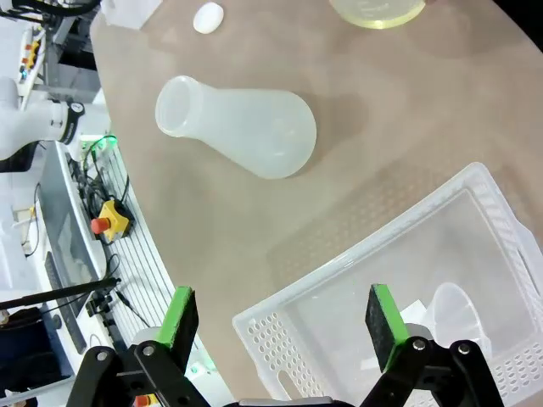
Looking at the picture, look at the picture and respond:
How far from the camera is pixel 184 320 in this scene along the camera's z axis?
0.372ft

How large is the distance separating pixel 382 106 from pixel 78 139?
787 mm

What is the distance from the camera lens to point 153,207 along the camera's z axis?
49.5 centimetres

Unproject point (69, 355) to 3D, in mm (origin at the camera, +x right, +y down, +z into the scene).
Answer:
(-885, 644, 1009)

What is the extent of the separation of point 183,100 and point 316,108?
17.3 centimetres

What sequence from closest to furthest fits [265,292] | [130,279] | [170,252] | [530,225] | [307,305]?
[530,225], [307,305], [265,292], [170,252], [130,279]

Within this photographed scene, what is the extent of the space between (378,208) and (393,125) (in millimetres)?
89

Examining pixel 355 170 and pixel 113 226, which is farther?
pixel 113 226

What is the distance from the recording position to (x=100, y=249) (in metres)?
0.806

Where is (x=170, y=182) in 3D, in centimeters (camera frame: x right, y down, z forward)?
(-16.2, -3.9, 46.7)

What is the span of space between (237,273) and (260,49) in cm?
30.3

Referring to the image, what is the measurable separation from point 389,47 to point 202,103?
0.219m

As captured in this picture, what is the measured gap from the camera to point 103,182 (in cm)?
81.2

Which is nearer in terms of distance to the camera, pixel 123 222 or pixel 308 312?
pixel 308 312

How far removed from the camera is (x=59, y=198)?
0.914m

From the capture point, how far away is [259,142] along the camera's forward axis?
0.281 meters

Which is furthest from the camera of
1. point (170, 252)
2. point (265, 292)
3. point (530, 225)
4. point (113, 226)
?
point (113, 226)

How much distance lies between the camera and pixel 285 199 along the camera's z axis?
1.197ft

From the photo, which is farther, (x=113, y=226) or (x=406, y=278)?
(x=113, y=226)

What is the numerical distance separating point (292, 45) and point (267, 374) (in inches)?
15.25

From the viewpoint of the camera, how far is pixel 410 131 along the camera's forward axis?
0.287 m

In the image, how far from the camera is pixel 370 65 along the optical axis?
30.2 cm

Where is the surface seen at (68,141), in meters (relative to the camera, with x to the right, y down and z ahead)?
(-0.569, -0.183, 0.705)
